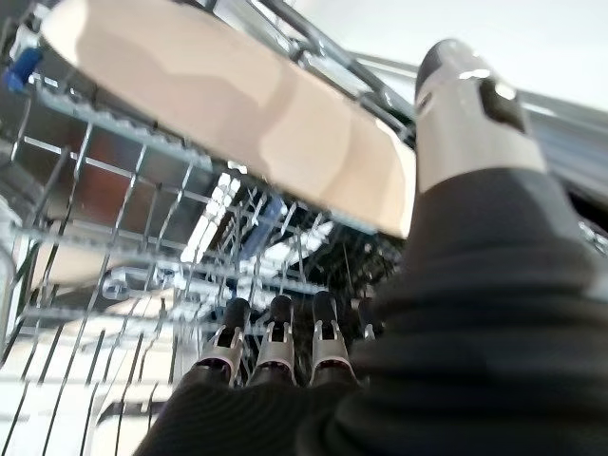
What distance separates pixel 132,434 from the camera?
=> 39.3 cm
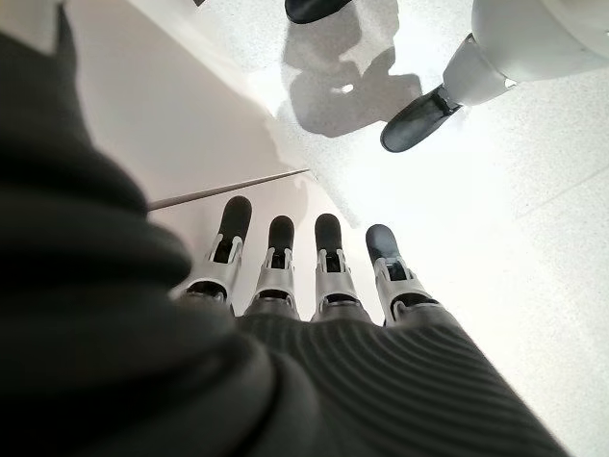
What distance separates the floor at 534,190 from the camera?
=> 53.0 cm
